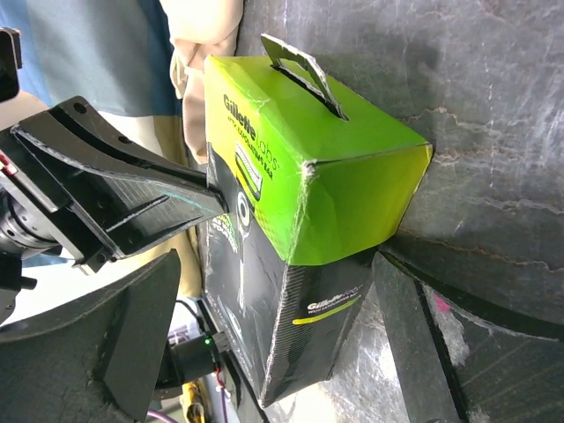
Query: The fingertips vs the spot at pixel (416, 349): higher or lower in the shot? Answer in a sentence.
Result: The fingertips are higher in the shot.
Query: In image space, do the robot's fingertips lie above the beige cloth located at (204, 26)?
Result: No.
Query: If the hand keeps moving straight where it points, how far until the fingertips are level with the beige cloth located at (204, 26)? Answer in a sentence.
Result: In the gripper's forward direction, the gap from the tips to the beige cloth located at (204, 26) measures 6.3 inches.
